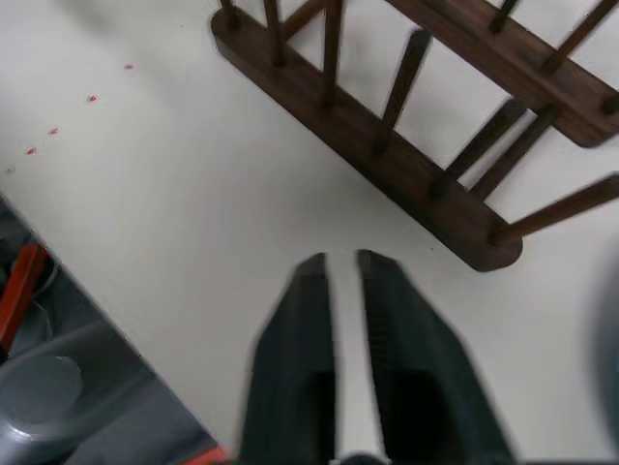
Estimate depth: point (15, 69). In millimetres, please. 229 millimetres
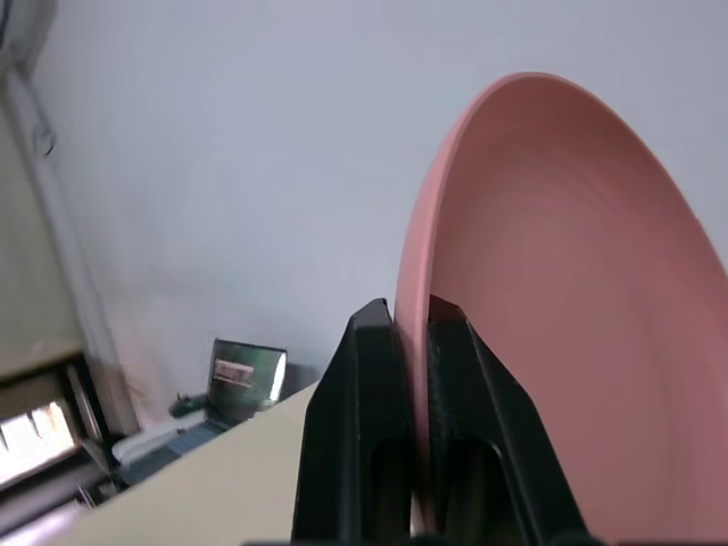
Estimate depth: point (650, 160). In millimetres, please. 176 millimetres
